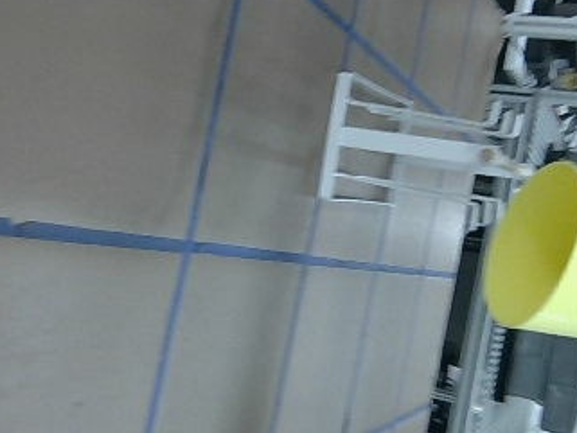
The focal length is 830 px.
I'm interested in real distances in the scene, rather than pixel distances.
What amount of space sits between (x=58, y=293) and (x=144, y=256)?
0.09 metres

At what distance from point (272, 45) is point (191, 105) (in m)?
0.13

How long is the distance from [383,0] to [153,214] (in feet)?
1.56

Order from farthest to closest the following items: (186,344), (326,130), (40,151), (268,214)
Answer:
(326,130)
(268,214)
(186,344)
(40,151)

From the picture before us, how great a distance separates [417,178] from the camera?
118.6 centimetres

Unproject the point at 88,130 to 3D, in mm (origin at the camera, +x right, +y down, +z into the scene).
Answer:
(-121, -53, 516)

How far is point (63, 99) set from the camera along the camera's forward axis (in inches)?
19.33

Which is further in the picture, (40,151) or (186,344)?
(186,344)

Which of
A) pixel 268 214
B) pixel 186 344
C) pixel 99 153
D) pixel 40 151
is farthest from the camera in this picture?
pixel 268 214

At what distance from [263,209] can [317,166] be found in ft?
0.39

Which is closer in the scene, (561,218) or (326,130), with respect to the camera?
(561,218)

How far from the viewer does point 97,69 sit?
51.5 centimetres

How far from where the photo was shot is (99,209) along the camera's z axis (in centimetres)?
53.7

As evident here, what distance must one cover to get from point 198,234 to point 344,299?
0.36m

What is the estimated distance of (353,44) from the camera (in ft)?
2.91

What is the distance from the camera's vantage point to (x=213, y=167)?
65.8 centimetres

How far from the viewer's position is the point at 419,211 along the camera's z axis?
4.008 ft

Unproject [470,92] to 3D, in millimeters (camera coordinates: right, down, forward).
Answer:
(307, -210, 1393)

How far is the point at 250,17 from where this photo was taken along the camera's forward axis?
0.67m

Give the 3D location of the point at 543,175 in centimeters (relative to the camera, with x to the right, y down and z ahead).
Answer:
(13.2, -2.1, 42.4)

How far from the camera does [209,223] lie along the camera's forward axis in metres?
0.67

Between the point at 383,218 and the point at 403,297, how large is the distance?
190 millimetres
